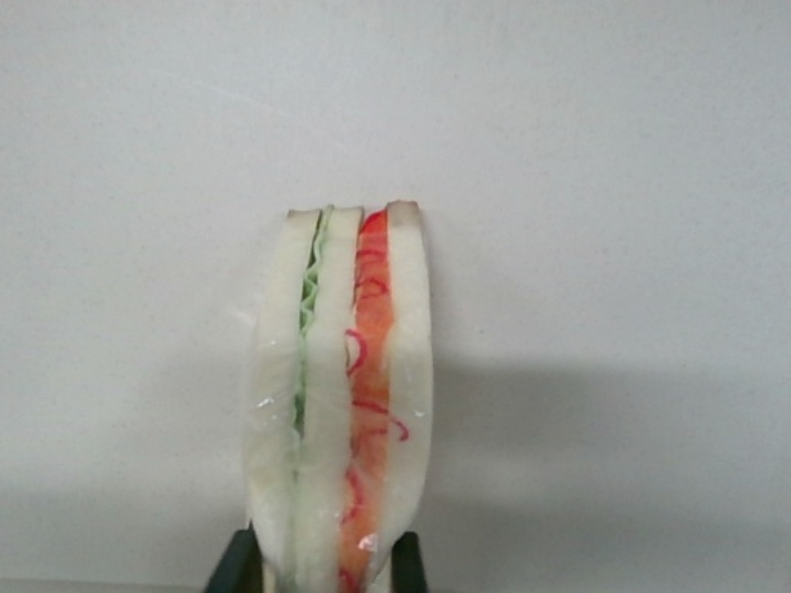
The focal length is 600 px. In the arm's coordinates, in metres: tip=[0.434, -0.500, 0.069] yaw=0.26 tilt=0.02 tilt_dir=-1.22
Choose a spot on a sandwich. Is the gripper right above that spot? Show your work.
Sandwich: at (340, 394)
Spot straight below the gripper: (328, 561)
Gap right in the picture ≈ 0.004 m
Gap up in the picture ≈ 0.047 m
Picture right, in the arm's axes = (cos(yaw), sin(yaw)) = (cos(0.26), sin(0.26)) = (0.966, 0.257)
Picture up, in the arm's axes = (-sin(yaw), cos(yaw)) = (-0.257, 0.966)
Move = gap right * picture right + gap up * picture up = 0.004 * (0.966, 0.257) + 0.047 * (-0.257, 0.966) = (-0.008, 0.046) m
Goal = tip + move = (0.434, -0.500) + (-0.008, 0.046) = (0.426, -0.454) m
Distance to move = sqrt((-0.008)^2 + 0.046^2) = 0.047 m
Lined up (within 0.02 m)? 0.047 >= 0.02, so no
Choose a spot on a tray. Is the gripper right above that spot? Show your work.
Tray: at (645, 223)
Spot straight below the gripper: (328, 561)
Gap right in the picture ≈ 0.111 m
Gap up in the picture ≈ 0.093 m
Picture right, in the arm's axes = (cos(yaw), sin(yaw)) = (cos(0.26), sin(0.26)) = (0.966, 0.257)
Picture up, in the arm's axes = (-sin(yaw), cos(yaw)) = (-0.257, 0.966)
Move = gap right * picture right + gap up * picture up = 0.111 * (0.966, 0.257) + 0.093 * (-0.257, 0.966) = (0.083, 0.118) m
Goal = tip + move = (0.434, -0.500) + (0.083, 0.118) = (0.517, -0.382) m
Distance to move = sqrt(0.083^2 + 0.118^2) = 0.144 m
Lined up (within 0.02 m)? 0.144 >= 0.02, so no
